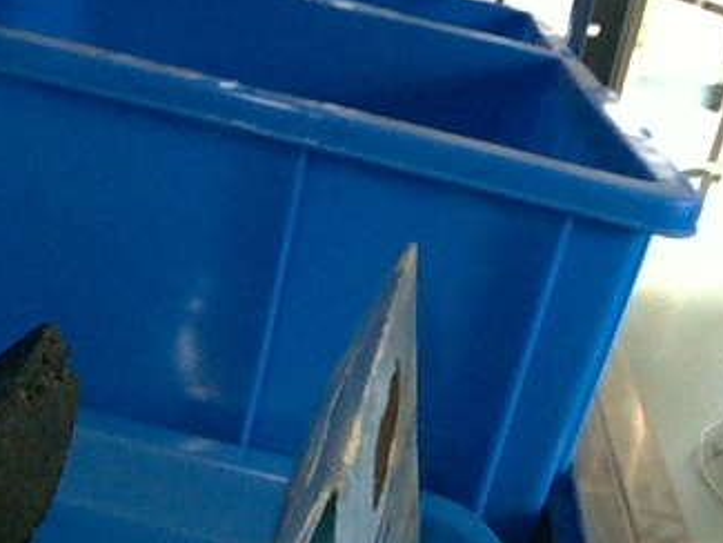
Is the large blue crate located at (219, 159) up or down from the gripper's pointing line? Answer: down
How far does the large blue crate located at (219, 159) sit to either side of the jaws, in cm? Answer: left by 6.6
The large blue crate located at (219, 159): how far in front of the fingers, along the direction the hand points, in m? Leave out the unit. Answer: 0.204
